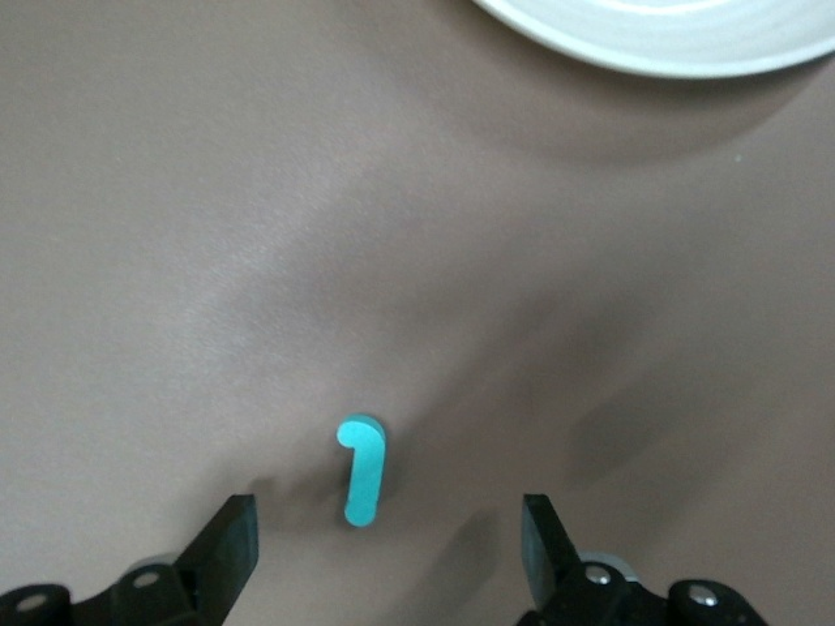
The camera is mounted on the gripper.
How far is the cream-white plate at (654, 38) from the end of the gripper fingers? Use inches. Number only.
6.6

